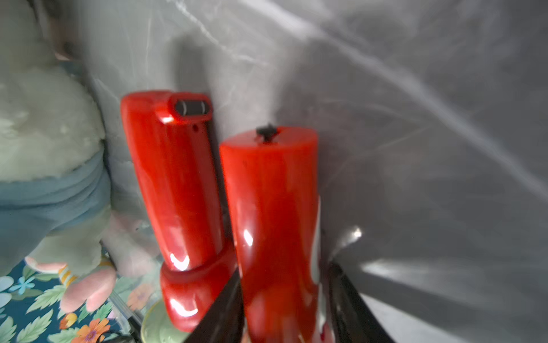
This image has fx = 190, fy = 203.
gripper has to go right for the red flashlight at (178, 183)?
no
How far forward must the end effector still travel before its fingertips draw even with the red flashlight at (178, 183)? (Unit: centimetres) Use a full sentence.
The fingertips would draw even with the red flashlight at (178, 183) after a forward move of 1.6 centimetres.
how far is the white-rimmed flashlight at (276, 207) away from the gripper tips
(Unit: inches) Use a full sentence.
The gap from the gripper tips to the white-rimmed flashlight at (276, 207) is around 2.1 inches.
